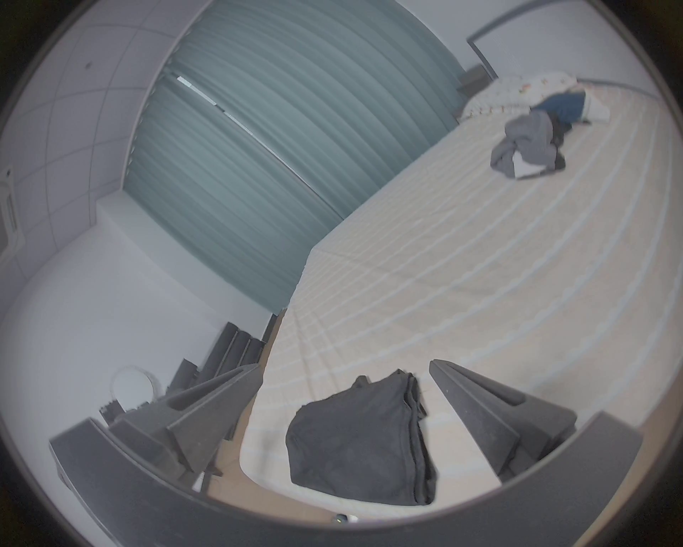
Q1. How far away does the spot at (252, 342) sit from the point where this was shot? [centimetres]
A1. 202.6

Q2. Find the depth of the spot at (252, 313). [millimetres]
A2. 2232

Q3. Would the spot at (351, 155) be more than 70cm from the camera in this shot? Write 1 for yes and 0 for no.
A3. 1

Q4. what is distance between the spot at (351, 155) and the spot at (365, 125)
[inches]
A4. 10.3

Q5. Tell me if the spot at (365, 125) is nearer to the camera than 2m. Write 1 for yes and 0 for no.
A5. 1

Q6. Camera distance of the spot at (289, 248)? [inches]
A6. 73.0

